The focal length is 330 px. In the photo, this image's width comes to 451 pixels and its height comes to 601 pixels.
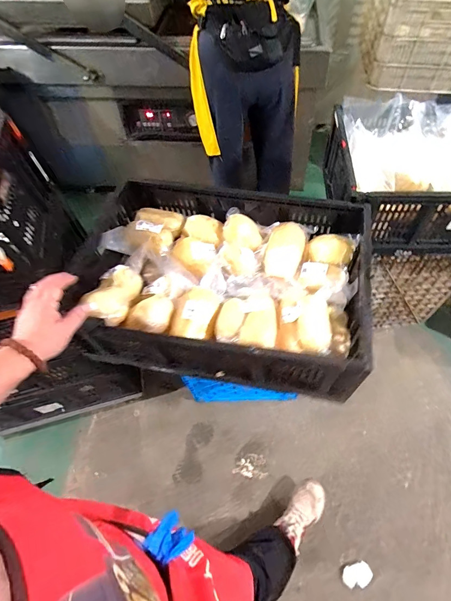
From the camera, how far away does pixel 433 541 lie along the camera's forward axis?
1.006m

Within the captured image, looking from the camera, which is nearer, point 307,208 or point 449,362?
point 307,208

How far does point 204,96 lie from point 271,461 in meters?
1.369

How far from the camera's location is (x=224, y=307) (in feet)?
2.261

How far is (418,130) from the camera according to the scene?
2.873 feet

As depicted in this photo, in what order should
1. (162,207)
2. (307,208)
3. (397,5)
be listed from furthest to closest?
(397,5) → (162,207) → (307,208)

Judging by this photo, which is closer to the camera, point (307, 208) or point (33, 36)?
point (307, 208)

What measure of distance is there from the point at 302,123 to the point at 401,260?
2.726 ft

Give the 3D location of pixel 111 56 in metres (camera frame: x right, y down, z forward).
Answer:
(-0.427, -0.947, 1.278)

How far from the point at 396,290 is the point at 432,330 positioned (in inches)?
15.71

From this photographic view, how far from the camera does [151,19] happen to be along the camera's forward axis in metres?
1.142

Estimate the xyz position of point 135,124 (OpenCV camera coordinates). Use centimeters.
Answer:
(-40.4, -82.6, 154.5)

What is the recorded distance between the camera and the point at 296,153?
61.54 inches

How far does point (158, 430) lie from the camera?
49.68 inches

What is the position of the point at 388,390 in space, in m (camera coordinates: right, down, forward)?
(0.652, 0.354, 1.231)

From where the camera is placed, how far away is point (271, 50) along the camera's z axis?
38.10 inches

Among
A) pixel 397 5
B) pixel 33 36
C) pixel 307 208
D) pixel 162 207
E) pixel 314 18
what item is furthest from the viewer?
pixel 314 18

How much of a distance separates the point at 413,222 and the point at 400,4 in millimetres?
875

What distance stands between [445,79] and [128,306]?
149.6 centimetres

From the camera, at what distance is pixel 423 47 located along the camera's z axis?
3.690 feet

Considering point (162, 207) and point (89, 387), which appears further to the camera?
point (89, 387)

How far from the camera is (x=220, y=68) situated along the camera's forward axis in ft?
3.459

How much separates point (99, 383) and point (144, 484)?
394mm
